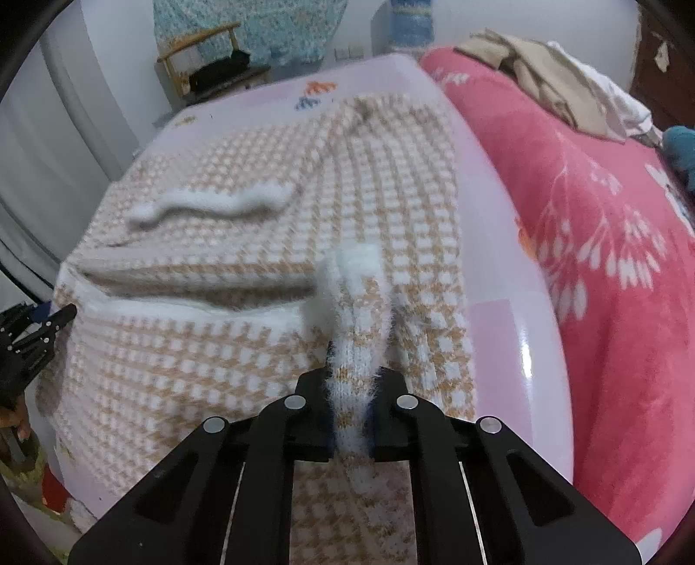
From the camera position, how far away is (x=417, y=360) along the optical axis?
104 mm

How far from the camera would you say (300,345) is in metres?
0.123

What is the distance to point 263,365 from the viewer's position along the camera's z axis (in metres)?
0.116

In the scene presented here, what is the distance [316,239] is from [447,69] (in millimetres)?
388

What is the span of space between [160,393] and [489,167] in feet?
0.899

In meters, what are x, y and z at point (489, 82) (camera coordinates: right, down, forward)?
(0.176, -0.264, 0.243)

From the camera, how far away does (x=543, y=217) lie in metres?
0.156

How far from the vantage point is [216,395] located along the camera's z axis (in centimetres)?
10.9

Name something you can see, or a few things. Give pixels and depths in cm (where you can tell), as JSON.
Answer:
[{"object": "sweater", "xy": [260, 244], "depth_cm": 13.5}, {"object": "red flowered blanket", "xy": [608, 261]}]

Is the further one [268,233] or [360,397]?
[268,233]

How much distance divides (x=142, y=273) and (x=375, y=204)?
152 mm

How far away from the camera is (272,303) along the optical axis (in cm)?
13.2

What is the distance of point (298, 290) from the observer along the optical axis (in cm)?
12.6

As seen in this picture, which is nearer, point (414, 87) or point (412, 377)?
point (412, 377)

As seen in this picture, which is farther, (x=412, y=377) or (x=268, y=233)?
(x=268, y=233)

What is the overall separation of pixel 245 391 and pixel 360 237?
0.313ft

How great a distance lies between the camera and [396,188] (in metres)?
0.148

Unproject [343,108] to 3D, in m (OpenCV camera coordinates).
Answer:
(-0.011, -0.140, 0.180)
